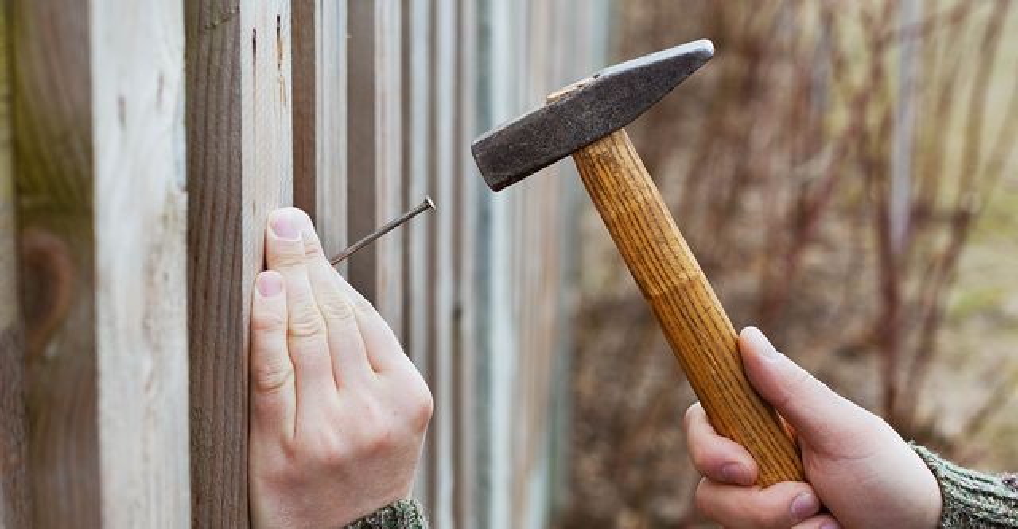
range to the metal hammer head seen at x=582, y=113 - 33.9 inches
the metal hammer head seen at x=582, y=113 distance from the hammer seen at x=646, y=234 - 2.3 inches
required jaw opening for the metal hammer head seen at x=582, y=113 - 1.0 inches
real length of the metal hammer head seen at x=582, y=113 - 4.4 inches
